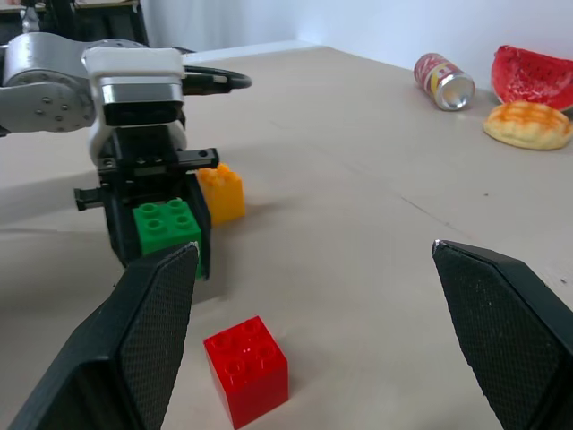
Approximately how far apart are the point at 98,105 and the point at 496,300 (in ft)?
0.666

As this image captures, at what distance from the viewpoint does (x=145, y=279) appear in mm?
72

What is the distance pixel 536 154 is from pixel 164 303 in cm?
46.9

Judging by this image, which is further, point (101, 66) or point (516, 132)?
point (516, 132)

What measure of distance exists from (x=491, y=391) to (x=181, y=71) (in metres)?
0.202

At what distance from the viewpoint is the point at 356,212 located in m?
0.317

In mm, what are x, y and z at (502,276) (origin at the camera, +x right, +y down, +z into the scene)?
(45, 13, 72)

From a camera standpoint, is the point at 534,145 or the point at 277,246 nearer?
the point at 277,246

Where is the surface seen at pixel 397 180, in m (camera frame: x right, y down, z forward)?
(0.117, -0.035, 0.361)

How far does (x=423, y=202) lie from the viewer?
328 mm

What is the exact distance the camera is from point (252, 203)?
328mm

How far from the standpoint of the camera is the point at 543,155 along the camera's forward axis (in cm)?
40.5

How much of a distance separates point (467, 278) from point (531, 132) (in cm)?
43.5

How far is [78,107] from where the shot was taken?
0.815ft

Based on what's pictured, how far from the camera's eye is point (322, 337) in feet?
0.698

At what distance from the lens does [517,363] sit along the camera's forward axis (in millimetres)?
67

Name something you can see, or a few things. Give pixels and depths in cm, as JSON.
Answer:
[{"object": "yellow-orange cube", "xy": [222, 193], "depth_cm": 28.3}]

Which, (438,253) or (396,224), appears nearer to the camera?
(438,253)
